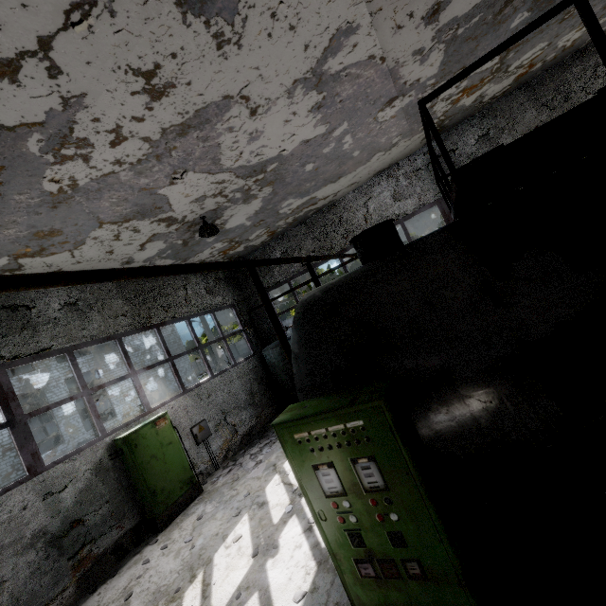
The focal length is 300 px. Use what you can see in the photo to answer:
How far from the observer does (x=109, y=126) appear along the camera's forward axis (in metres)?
4.22

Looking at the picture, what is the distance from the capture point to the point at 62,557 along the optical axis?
615 centimetres

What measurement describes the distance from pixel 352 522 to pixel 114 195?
6433 mm

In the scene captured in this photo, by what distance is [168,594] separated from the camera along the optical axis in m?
5.18

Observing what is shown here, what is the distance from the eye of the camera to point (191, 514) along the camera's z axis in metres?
7.54

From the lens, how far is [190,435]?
371 inches

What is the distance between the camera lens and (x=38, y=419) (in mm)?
38094

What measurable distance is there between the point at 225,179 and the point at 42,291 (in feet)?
18.0

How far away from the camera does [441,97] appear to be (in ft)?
24.6

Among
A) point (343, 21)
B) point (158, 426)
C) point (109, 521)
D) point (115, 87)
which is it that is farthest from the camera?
point (158, 426)

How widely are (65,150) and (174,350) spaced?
1436 inches

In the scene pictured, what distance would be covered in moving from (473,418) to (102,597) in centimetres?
775

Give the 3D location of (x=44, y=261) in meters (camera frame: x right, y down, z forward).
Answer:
(-5.88, -0.94, 6.91)

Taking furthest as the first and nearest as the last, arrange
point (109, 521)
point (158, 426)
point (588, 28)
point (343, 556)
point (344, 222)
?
1. point (344, 222)
2. point (158, 426)
3. point (109, 521)
4. point (343, 556)
5. point (588, 28)

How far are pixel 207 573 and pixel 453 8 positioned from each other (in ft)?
33.7

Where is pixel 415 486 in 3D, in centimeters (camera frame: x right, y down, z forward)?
(100, 164, 271)

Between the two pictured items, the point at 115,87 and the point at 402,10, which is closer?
the point at 115,87

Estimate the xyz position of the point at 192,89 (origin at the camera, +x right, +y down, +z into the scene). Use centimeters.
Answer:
(-154, -298, 423)

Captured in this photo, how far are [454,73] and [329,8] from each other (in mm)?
4255

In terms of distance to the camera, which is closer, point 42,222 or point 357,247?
point 357,247

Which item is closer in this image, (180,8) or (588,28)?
(588,28)

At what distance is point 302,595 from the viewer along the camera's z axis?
13.2 feet

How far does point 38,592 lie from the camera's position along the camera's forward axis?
18.7 ft
